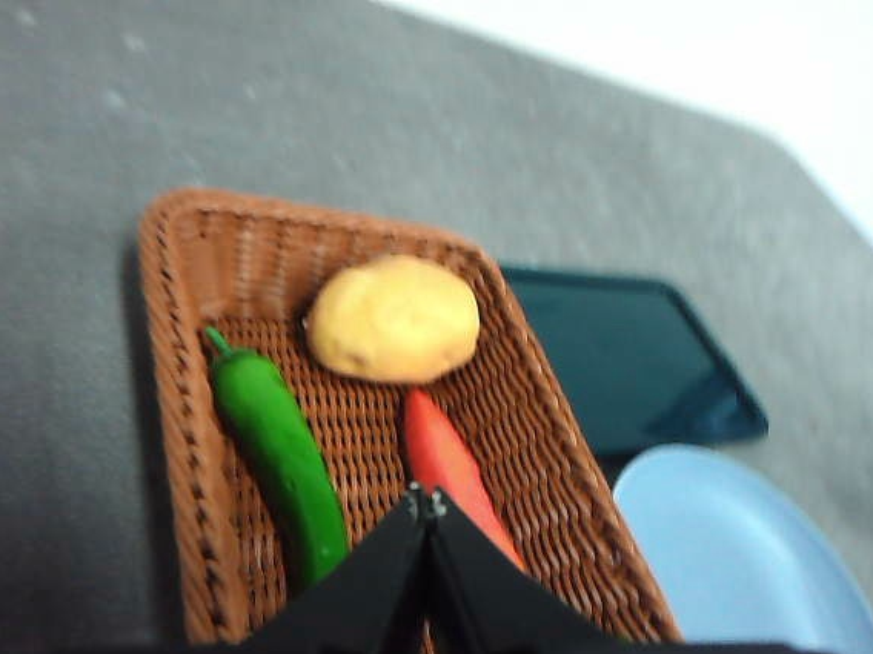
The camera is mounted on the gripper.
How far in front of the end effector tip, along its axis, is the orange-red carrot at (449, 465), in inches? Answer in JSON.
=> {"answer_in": 6.9}
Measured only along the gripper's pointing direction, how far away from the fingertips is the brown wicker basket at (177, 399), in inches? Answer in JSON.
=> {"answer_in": 4.7}
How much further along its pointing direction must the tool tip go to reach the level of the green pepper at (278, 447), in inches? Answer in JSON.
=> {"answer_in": 5.6}
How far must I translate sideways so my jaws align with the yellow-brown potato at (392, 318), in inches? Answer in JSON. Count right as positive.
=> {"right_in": -0.6}
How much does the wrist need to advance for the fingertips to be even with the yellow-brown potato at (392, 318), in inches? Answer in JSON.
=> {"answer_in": 7.9}
